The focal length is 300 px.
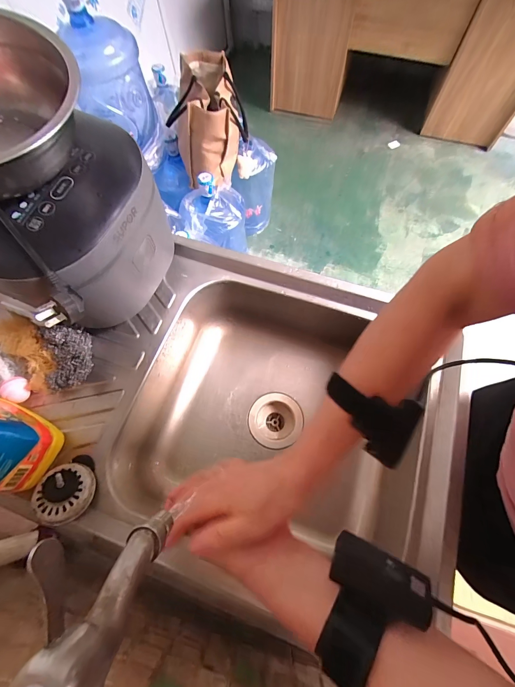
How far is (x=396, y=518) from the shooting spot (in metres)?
0.425

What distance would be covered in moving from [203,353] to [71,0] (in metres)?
1.070

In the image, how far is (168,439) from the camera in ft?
1.824

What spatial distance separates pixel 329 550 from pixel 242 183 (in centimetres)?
129.3

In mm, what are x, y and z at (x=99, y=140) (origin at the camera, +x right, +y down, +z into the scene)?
(-209, -268, 395)

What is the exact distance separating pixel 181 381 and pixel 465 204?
180.5 cm

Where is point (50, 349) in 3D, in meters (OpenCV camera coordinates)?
(-0.319, 0.010, 0.460)

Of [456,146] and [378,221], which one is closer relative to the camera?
[378,221]

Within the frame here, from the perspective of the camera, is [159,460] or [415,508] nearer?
[415,508]

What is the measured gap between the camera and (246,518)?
25.9 cm

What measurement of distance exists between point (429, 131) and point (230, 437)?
7.565 ft

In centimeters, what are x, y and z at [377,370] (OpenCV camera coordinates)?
(10.5, 2.3, 26.0)

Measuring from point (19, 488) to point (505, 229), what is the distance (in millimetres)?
575

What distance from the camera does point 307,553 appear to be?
0.265 metres

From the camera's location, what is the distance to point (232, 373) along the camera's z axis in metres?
0.640

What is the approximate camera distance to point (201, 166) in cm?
109.7

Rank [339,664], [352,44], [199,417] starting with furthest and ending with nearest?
[352,44], [199,417], [339,664]

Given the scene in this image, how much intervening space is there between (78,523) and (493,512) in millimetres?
610

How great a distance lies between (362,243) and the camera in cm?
152.7

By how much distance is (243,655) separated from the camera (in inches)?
12.39

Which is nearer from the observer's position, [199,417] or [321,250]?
[199,417]

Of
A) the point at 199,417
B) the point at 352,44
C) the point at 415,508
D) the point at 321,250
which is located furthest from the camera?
the point at 352,44

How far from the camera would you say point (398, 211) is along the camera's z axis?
1.622 meters
